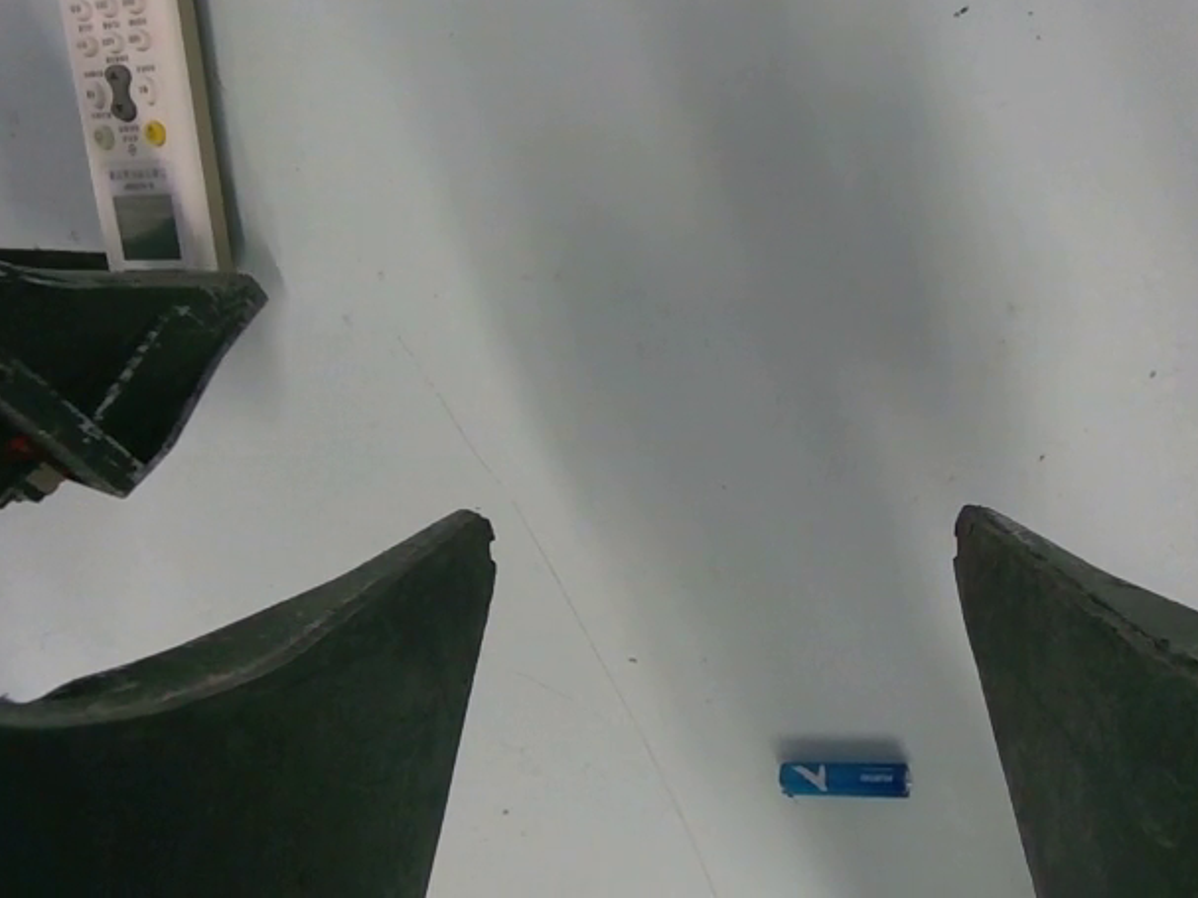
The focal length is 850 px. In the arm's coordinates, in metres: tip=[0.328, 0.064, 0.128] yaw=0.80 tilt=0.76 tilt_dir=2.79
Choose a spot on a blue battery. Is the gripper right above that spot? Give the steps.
Blue battery: pixel (845, 778)
Spot straight below the gripper: (861, 412)
Error right in the picture ~ 0.000 m
Error up in the picture ~ -0.123 m
Picture right, in the arm's axes = (cos(yaw), sin(yaw)) = (cos(0.80), sin(0.80)) = (0.697, 0.717)
Picture up, in the arm's axes = (-sin(yaw), cos(yaw)) = (-0.717, 0.697)
Move = error right * picture right + error up * picture up = 0.000 * (0.697, 0.717) + (-0.123) * (-0.717, 0.697) = (0.088, -0.086) m
New position = tip + move = (0.328, 0.064) + (0.088, -0.086) = (0.416, -0.022) m
Distance to move = sqrt(0.088**2 + (-0.086)**2) = 0.123 m
Lined up (within 0.02 m)? 0.123 >= 0.02, so no
